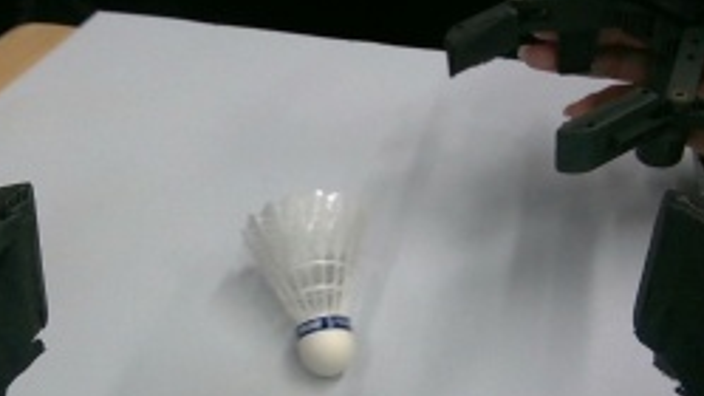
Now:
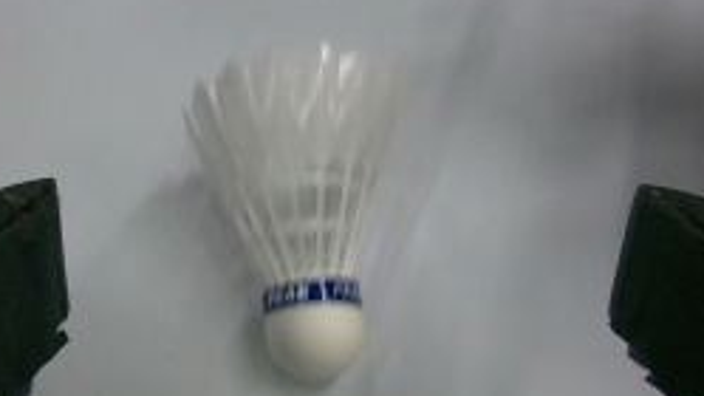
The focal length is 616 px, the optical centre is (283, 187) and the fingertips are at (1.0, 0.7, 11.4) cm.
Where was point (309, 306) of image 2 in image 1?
[321, 331]
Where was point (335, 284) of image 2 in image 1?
[335, 318]
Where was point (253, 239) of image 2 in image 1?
[287, 300]
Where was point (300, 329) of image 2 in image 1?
[317, 344]
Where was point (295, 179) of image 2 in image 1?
[308, 264]
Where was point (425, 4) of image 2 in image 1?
[385, 142]
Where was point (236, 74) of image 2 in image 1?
[271, 209]
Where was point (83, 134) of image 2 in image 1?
[176, 248]
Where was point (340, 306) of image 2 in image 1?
[340, 331]
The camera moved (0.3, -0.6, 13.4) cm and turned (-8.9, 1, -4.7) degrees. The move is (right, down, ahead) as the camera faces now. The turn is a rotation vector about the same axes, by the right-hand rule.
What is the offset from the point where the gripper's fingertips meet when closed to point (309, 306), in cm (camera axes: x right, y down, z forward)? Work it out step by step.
In image 1: (321, 331)
Lens distortion: small
Without the rotation = (321, 331) rotated by (8.9, -1, 4.7) degrees = (302, 235)
Parallax in y = 235 - 306 = -71 px
Pixels from centre = 235 - 187 = 48 px
Depth = (focal length * move down - pixels from centre * move ahead) / parallax = (616 * (-0.6) - 48 * 13.4) / (-71) = (-369.6 - 643.2) / (-71) = -1012.8 / (-71) = 14.3 cm
Right of the camera = (x - centre x) * depth / focal length = (309 - 283) * 14.3 / 616 = 0.6 cm
Down from the camera = (y - centre y) * depth / focal length = (306 - 187) * 14.3 / 616 = 2.8 cm
From the fingertips = (right, down, depth) - fingertips = (0.6, 2.8, 14.3) - (1.0, 0.7, 11.4) = (-0.4, 2.1, 2.9) cm
Between the fingers? no
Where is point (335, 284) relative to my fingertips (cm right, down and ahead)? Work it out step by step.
In image 1: (335, 318)
Lens distortion: small
Without the rotation = (335, 318) rotated by (8.9, -1, 4.7) degrees = (316, 224)
Parallax in y = 224 - 284 = -60 px
Pixels from centre = 224 - 187 = 37 px
Depth = (focal length * move down - pixels from centre * move ahead) / parallax = (616 * (-0.6) - 37 * 13.4) / (-60) = (-369.6 - 495.8) / (-60) = -865.4 / (-60) = 14.4 cm
Right of the camera = (x - centre x) * depth / focal length = (335 - 283) * 14.4 / 616 = 1.2 cm
Down from the camera = (y - centre y) * depth / focal length = (284 - 187) * 14.4 / 616 = 2.3 cm
From the fingertips = (right, down, depth) - fingertips = (1.2, 2.3, 14.4) - (1.0, 0.7, 11.4) = (0.2, 1.6, 3.0) cm
Between the fingers? no
